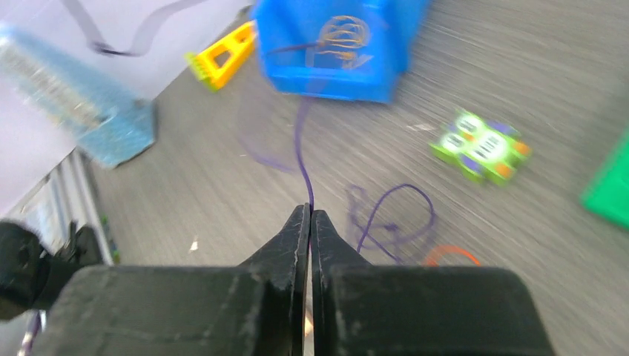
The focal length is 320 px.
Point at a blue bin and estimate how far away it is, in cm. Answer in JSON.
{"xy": [357, 35], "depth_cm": 42.2}
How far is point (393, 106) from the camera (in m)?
0.36
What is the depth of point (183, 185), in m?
0.44
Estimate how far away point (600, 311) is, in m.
0.22
